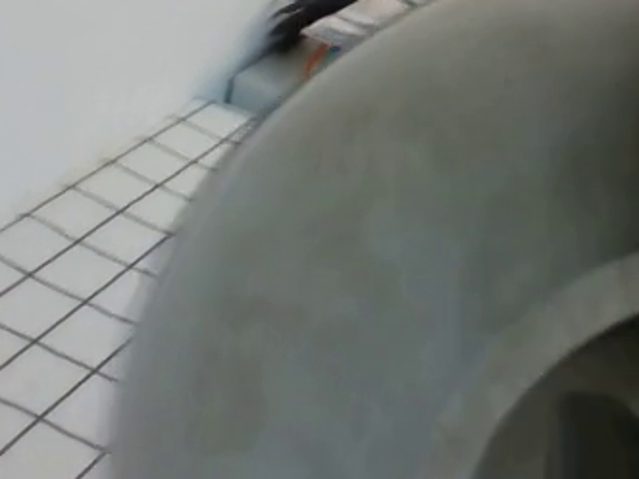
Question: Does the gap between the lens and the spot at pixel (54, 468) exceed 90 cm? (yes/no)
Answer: no

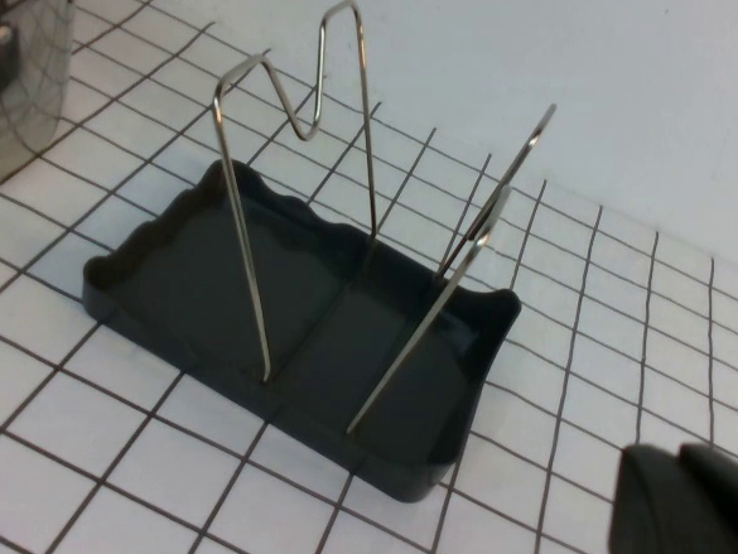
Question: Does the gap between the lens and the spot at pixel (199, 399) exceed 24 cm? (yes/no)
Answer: yes

